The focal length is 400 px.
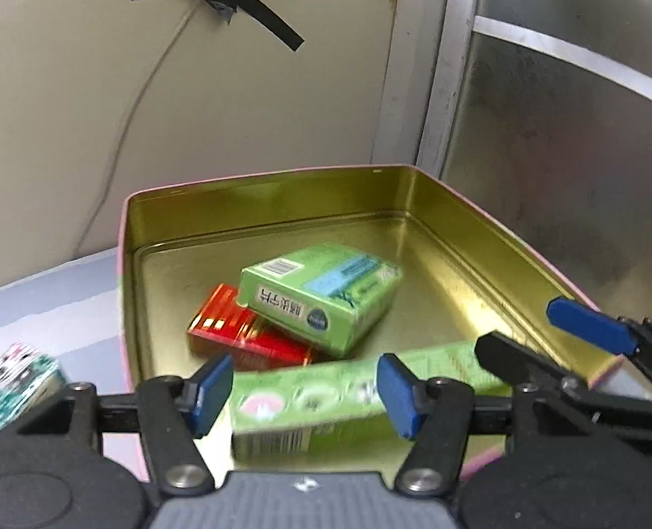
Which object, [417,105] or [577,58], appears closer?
[577,58]

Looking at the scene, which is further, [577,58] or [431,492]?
[577,58]

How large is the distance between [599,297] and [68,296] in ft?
1.94

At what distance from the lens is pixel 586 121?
0.38 meters

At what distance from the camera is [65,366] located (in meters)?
0.24

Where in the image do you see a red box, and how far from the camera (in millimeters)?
(244, 339), 242 millimeters

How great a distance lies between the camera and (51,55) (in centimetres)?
25.7

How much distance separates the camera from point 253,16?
1.203 ft

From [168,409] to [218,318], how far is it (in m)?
0.17

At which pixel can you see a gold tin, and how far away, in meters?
(426, 203), 0.437 meters

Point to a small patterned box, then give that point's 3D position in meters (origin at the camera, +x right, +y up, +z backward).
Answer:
(11, 390), at (-0.197, -0.079, -0.188)

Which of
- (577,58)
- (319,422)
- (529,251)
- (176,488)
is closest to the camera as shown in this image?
(176,488)

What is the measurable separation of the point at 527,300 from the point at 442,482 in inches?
11.75

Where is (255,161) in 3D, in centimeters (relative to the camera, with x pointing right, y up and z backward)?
(-8.3, 12.3, -46.9)

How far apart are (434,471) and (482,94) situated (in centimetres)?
53.4

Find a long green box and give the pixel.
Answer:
[346, 401]

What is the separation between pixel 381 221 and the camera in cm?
46.1

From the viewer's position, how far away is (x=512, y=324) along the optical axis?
32.5cm

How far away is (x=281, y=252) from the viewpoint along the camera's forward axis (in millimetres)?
389

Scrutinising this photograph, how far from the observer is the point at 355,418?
7.41 inches

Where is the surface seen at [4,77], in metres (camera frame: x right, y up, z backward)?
(-0.273, 0.164, -0.235)

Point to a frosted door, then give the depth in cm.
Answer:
(608, 139), 36.6 cm
